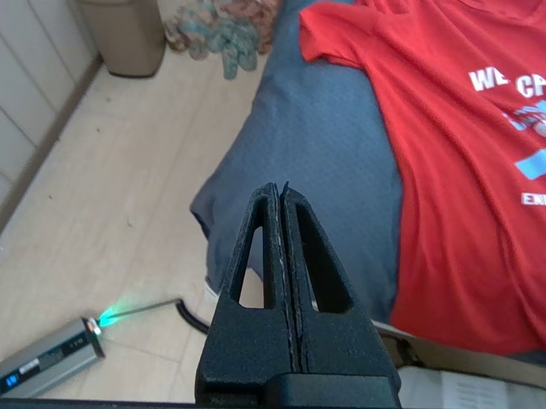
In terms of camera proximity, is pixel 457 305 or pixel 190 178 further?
pixel 190 178

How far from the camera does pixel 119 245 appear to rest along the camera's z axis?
3.283 ft

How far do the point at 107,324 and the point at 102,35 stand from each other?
0.850 m

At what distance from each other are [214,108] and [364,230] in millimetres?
953

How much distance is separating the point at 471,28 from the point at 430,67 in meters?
0.096

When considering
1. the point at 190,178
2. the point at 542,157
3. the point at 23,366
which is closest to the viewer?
the point at 542,157

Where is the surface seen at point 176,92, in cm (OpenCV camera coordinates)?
(-33.9, -39.1, 125.2)

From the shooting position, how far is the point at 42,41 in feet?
3.255

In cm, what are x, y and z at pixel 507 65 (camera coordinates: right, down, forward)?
(27.2, -16.3, 44.7)

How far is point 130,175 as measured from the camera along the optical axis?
1.099 m

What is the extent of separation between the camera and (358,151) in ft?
1.353

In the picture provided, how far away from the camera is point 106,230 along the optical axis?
102.0 centimetres

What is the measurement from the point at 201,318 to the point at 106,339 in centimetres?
24.2

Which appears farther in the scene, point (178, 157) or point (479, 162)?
point (178, 157)

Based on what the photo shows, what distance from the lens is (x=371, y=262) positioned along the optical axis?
1.361ft

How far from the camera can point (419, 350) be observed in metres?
0.771

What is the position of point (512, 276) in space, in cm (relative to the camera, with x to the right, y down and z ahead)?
(24.3, 7.3, 38.9)

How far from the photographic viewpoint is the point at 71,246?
0.999m

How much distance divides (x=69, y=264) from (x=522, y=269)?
1012 millimetres

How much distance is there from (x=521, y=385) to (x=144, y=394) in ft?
2.501

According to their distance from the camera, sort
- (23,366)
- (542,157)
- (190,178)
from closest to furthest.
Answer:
(542,157) < (23,366) < (190,178)

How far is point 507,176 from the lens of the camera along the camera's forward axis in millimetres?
394
